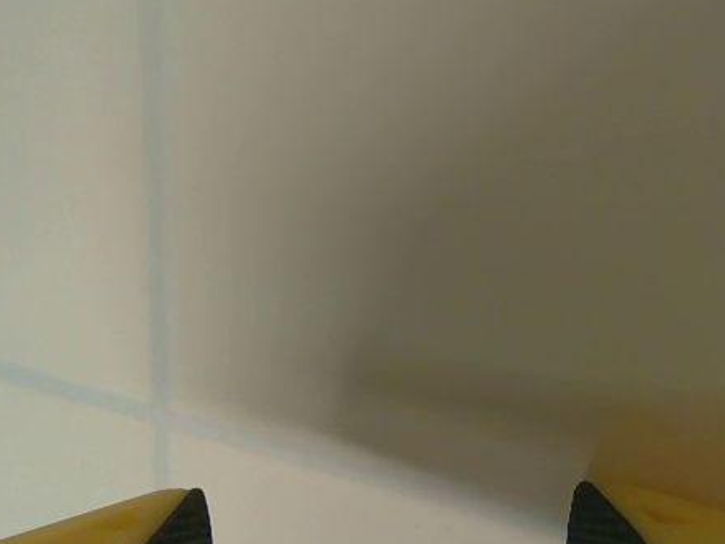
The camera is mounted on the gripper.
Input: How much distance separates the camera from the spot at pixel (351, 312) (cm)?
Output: 10.3 cm
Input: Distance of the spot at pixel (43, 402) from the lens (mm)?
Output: 137 mm
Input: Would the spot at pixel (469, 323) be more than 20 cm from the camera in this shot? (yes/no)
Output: no
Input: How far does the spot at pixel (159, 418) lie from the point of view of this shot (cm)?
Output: 12.5 cm
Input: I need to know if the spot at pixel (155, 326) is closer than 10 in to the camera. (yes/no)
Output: yes
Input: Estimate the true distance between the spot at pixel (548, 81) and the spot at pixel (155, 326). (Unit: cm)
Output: 8.0 cm
